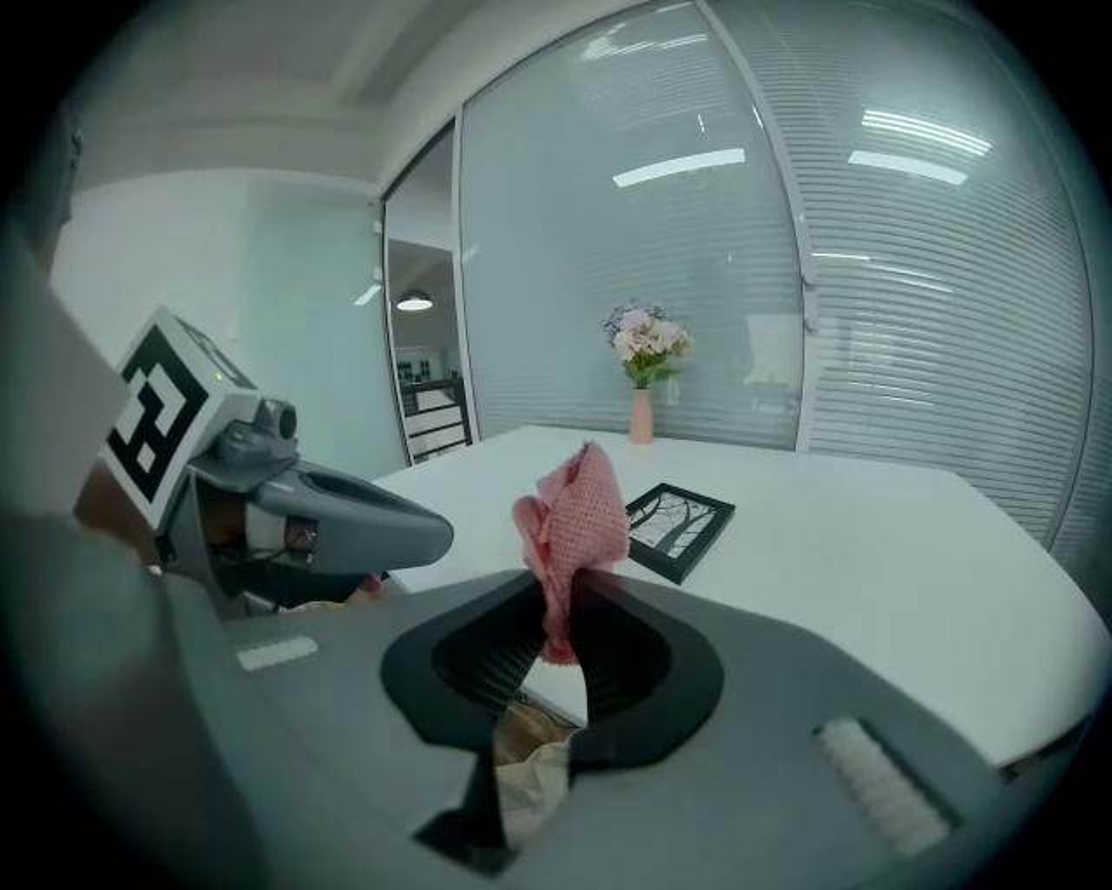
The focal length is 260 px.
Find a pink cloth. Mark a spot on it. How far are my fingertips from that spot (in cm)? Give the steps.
Where the fingertips would meet: pixel (541, 562), depth ≈ 10.7 cm
Pink cloth: pixel (577, 527), depth ≈ 10.2 cm
Forward = object depth − fingertip depth = 10.2 − 10.7 = -0.5 cm
Right of the fingertips ≈ 1.5 cm
Down from the fingertips ≈ -1.8 cm
Distance = √(forward² + right² + down²) = √((-0.5)² + 1.5² + (-1.8)²) = 2.4 cm
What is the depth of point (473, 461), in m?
0.563
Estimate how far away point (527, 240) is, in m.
0.713
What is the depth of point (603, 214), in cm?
56.4
